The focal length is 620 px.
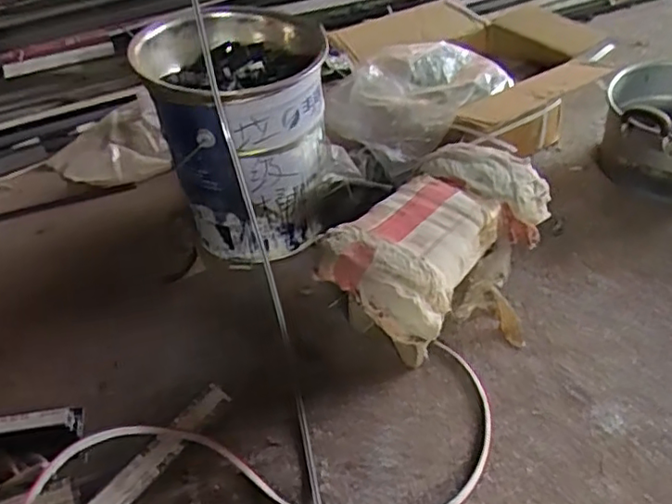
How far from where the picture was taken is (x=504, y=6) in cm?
197.7

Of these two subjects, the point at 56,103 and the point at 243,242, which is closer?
the point at 243,242

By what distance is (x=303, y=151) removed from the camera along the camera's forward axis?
1042 mm

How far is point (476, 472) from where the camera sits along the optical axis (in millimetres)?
815

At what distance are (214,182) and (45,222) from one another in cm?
50.6

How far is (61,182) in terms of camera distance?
141.0cm

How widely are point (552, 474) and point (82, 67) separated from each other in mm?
1630

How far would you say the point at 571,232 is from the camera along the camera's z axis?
3.761 ft

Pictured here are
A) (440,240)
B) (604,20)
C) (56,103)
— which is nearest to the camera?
(440,240)

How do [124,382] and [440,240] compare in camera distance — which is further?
[124,382]

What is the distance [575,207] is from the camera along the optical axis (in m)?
1.205

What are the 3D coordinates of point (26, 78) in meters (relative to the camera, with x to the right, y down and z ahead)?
(-0.876, -0.492, 1.743)

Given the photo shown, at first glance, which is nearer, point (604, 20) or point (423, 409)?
point (423, 409)

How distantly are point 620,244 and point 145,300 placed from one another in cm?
87.7

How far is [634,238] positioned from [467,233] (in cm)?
45.4

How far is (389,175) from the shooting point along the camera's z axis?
3.548 feet

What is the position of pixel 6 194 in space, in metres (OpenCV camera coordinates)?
(-0.753, -0.133, 1.409)

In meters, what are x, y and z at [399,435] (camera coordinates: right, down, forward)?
(0.090, 0.258, 0.865)

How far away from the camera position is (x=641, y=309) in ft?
3.297

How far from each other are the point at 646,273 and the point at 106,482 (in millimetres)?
919

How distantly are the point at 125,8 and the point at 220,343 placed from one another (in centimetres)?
146.9

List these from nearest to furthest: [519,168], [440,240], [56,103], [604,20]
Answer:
[440,240]
[519,168]
[56,103]
[604,20]

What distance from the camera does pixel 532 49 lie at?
56.85 inches
